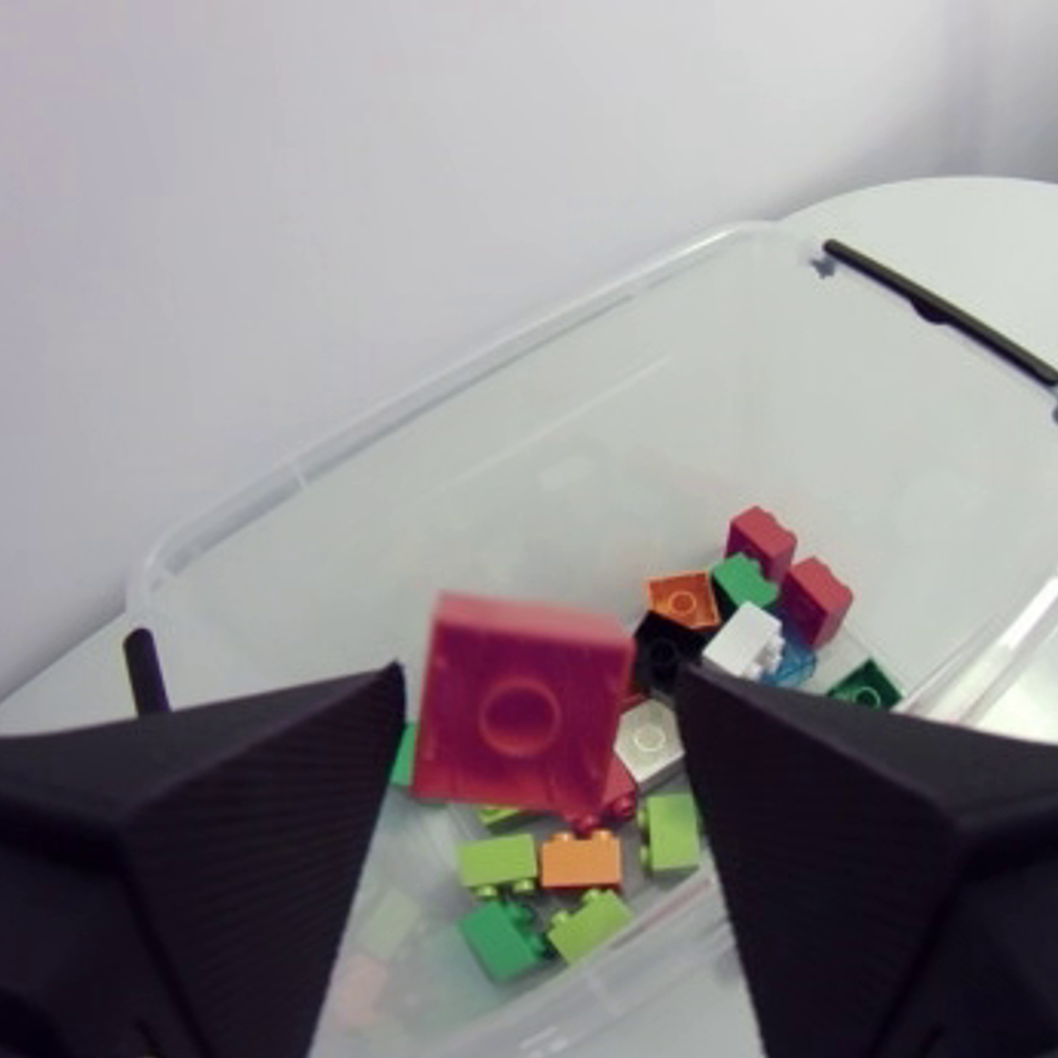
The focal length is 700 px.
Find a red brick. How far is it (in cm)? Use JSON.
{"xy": [516, 703], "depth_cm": 9.7}
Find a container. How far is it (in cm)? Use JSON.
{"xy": [933, 461], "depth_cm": 23.5}
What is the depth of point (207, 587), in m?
0.216
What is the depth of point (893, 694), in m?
0.275
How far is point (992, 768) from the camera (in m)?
0.048
